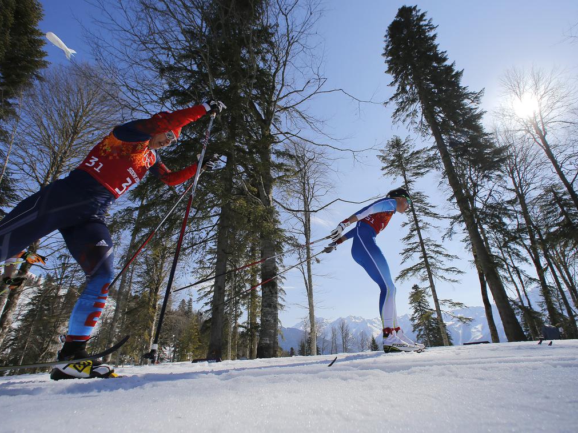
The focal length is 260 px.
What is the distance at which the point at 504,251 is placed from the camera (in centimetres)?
1279

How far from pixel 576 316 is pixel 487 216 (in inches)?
264

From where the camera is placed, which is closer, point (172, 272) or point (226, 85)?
point (172, 272)

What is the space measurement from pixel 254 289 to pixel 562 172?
14.0 m

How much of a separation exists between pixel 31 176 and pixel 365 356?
10471 mm

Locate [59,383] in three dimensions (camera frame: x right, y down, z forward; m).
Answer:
(-1.18, 0.85, 1.36)

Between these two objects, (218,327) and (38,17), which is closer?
(218,327)

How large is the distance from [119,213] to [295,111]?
19.8ft

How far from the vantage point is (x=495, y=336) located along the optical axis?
11251 mm

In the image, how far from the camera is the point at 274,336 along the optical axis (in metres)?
6.13

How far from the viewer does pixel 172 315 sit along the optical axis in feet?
63.3

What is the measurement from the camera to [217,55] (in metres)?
6.35

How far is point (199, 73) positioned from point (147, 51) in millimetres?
1280

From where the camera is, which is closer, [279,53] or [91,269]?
[91,269]

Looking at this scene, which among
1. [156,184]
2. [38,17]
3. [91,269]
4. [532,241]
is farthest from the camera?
[532,241]

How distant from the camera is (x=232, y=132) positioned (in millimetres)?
7504

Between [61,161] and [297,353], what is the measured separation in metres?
46.7

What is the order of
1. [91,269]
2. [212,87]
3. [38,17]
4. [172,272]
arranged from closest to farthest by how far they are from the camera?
[91,269], [172,272], [212,87], [38,17]

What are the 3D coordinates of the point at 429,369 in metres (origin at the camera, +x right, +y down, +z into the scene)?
(0.69, 0.75, 1.30)

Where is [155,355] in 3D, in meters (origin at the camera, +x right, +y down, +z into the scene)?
(-1.08, 1.13, 2.14)

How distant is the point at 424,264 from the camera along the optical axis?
12.5m

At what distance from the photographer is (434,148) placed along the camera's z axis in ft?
35.7

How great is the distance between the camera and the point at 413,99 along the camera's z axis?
10956mm
